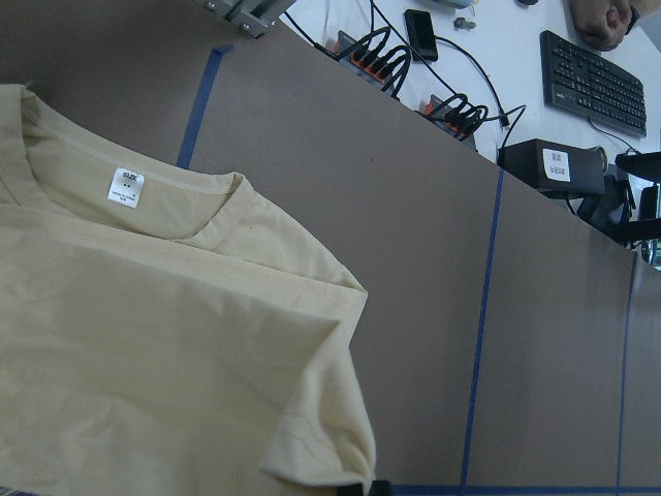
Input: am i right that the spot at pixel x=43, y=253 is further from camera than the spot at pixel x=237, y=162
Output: Nope.
